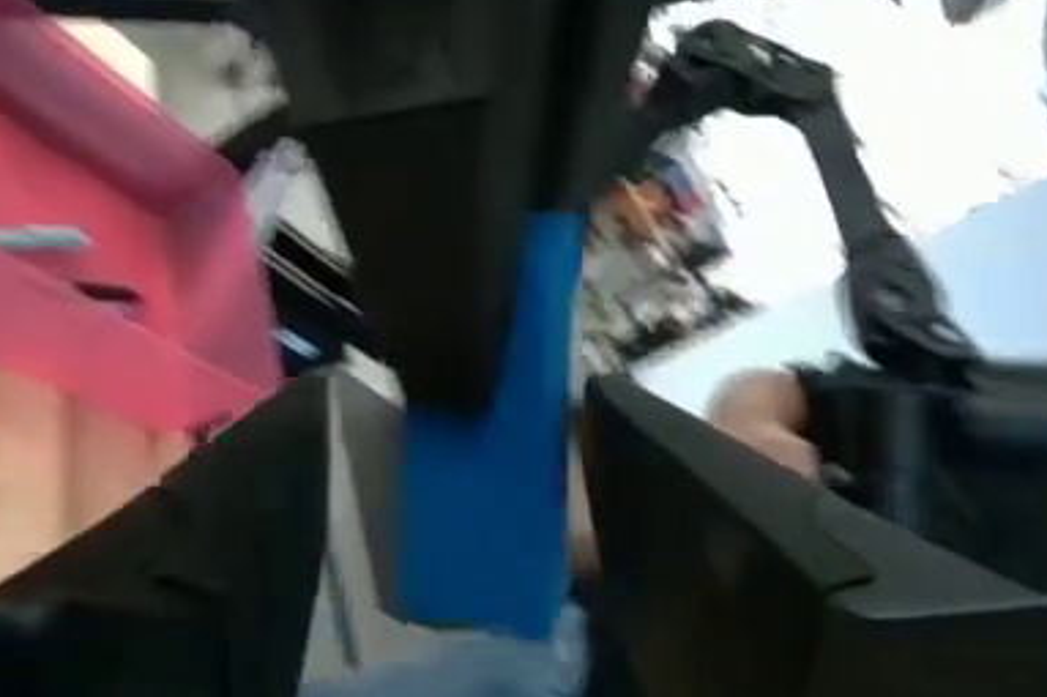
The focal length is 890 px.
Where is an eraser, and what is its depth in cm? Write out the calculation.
Pixel: (487, 422)
Edges: (406, 419), (564, 427)
Size in pixels = √((564 - 406)² + (427 - 419)²) = 158 px
True size ≈ 2.0 cm
Depth = focal length · true size / size in pixels = 890 · 2.0 / 158 = 11.3 cm
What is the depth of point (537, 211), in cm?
11.7
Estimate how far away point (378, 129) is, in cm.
10.4
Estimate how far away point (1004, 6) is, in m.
2.68
